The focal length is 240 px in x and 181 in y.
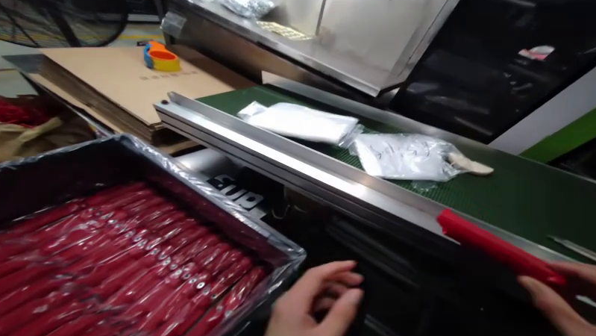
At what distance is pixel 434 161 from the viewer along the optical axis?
1.494 ft

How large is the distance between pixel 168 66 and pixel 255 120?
22.58 inches

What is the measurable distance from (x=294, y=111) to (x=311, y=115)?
45mm

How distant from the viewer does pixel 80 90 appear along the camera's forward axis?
2.748 ft

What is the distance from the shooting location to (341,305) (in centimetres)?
21.2

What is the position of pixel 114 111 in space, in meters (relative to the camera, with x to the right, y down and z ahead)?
(-0.499, -0.214, 0.773)

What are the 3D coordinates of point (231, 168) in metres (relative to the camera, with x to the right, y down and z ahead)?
(-0.187, -0.001, 0.746)

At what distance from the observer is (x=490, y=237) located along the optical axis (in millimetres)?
198

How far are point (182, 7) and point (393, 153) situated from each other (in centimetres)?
116.0

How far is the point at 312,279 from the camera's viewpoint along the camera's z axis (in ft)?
0.74

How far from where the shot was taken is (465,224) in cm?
20.6

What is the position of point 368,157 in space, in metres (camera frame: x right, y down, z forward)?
(0.147, -0.029, 0.472)

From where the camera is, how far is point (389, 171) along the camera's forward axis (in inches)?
17.33

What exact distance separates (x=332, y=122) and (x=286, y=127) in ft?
0.37

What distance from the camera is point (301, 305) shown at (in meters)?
0.21

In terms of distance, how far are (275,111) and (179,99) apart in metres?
0.23

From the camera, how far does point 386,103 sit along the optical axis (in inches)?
26.25

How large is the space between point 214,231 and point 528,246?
0.59m
